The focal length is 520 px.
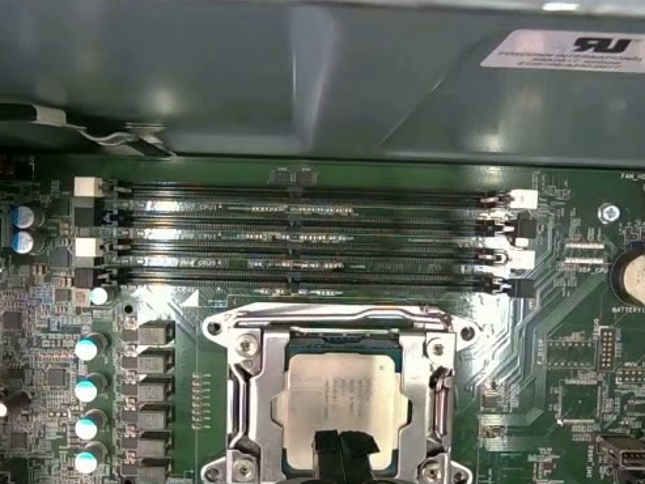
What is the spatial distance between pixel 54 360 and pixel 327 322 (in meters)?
0.10

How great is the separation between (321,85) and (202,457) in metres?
0.15

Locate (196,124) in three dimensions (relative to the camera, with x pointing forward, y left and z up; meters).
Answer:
(0.157, 0.038, 0.035)

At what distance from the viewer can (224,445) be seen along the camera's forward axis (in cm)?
19.2

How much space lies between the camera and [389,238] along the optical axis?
0.629 ft

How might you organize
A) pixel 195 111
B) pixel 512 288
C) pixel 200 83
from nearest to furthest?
pixel 200 83 < pixel 195 111 < pixel 512 288

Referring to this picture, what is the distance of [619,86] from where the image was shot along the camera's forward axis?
0.331 feet

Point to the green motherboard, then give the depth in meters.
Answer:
(573, 382), 0.199 meters

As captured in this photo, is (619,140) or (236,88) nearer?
(236,88)

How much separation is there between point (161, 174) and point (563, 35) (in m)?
0.14

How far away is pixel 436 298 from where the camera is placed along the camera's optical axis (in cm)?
19.4

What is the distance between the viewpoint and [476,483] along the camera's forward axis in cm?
19.7

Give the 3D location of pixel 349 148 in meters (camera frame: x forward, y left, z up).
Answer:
(0.170, -0.009, 0.030)

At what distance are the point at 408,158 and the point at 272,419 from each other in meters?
0.10

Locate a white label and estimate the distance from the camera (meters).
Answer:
[580, 50], 0.083 meters

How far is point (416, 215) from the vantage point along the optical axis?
19.2 centimetres

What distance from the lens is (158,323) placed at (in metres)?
0.19

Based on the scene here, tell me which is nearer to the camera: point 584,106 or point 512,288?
point 584,106

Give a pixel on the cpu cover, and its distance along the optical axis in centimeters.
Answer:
(279, 382), 18.5 centimeters

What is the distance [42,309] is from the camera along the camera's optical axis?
18.7 centimetres
